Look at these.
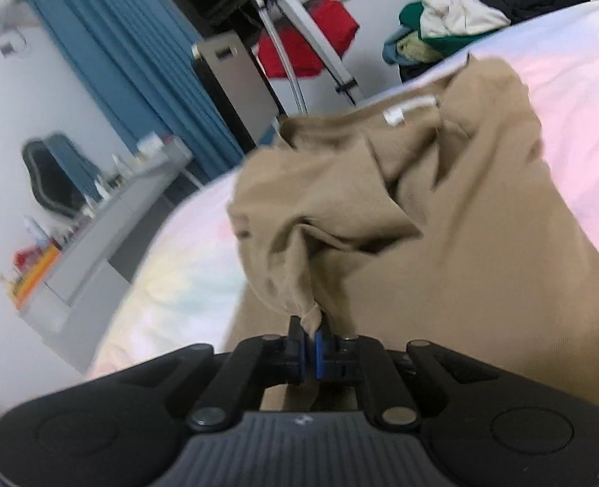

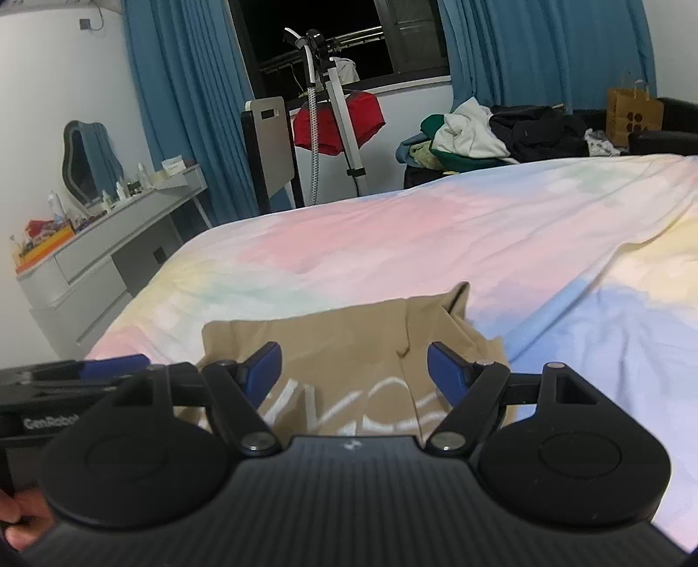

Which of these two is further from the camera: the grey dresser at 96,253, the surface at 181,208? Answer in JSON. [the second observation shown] {"value": "surface at 181,208"}
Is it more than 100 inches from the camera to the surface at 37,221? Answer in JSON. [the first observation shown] {"value": false}
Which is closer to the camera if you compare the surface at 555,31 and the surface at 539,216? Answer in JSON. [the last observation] {"value": "surface at 539,216"}
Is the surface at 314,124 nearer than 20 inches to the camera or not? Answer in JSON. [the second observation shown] {"value": false}
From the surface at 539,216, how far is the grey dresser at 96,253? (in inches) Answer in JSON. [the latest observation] {"value_in": 56.0}
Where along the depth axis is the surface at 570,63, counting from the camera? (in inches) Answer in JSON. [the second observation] {"value_in": 43.7}
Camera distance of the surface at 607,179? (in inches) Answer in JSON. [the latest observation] {"value_in": 17.3}
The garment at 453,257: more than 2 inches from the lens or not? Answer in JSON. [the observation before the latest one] {"value": true}
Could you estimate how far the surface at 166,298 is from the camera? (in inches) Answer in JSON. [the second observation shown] {"value_in": 18.3}
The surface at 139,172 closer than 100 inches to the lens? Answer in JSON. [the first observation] {"value": true}
